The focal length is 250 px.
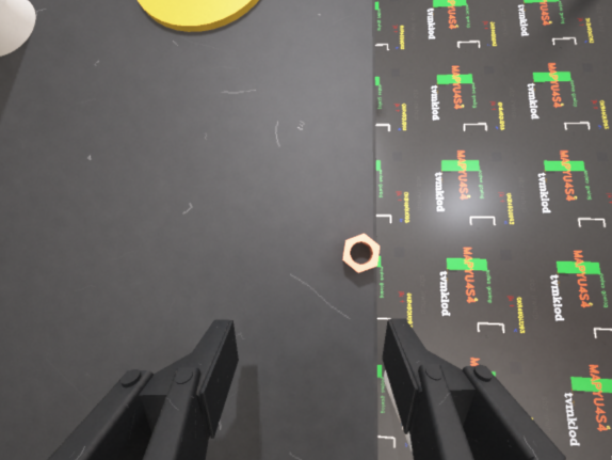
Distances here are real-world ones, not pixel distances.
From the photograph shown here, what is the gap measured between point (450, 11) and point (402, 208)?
2.475 ft

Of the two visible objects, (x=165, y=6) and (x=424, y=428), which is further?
(x=165, y=6)

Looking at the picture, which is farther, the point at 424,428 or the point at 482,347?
the point at 482,347

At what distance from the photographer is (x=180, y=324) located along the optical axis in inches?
5.19

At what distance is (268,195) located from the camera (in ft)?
0.44

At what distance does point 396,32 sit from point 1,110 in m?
1.07

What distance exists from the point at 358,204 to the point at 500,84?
1.02 metres

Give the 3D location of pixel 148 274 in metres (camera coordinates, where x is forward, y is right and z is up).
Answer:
(0.138, -0.082, -0.023)

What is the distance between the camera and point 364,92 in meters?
0.14

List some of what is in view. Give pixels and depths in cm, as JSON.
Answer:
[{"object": "nut", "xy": [370, 243], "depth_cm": 11.6}]

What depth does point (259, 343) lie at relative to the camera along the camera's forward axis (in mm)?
125

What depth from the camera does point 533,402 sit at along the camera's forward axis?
2.154 ft

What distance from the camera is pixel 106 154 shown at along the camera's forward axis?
151 mm

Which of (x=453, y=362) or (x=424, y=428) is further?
(x=453, y=362)

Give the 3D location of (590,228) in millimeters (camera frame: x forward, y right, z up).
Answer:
(686, 850, 6)

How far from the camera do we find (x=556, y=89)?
747 mm

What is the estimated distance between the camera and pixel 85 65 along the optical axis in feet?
0.53

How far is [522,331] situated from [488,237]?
27.6 cm
